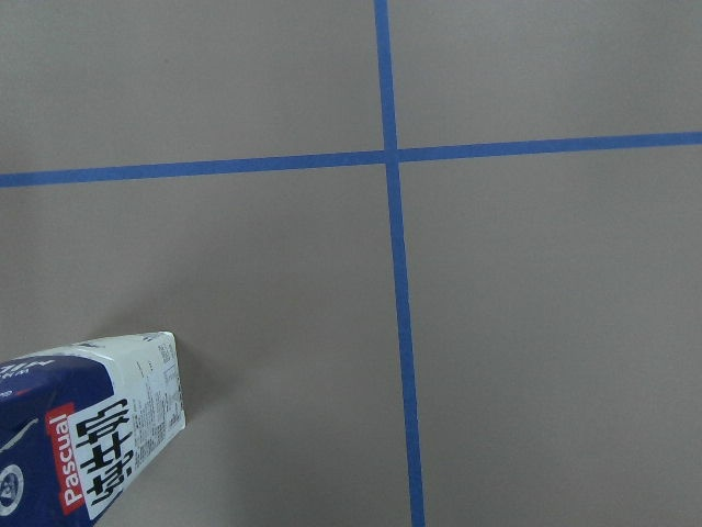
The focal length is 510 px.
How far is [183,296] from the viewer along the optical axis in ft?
1.246

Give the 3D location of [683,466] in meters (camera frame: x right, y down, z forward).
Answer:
(0.257, 0.154, 0.392)

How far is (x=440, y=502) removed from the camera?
0.384 meters

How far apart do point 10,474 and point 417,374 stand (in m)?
0.263

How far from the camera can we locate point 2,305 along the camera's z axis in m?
0.374

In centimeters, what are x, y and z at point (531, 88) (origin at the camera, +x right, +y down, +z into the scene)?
(13.8, -13.7, 39.3)

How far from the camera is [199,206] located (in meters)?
0.381

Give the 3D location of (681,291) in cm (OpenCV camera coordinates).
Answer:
(25.6, 1.9, 39.5)

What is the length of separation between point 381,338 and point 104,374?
0.633 feet

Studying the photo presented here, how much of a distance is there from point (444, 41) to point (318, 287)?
8.32 inches

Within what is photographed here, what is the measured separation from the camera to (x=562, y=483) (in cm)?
38.8

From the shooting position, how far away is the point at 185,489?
37.7 centimetres

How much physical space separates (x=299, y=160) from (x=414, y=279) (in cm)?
12.4

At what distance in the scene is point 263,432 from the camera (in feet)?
1.248

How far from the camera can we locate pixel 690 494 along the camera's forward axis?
392 millimetres

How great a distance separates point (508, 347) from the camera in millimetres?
388

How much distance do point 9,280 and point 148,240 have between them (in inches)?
4.16

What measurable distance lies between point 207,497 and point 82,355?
0.551 feet
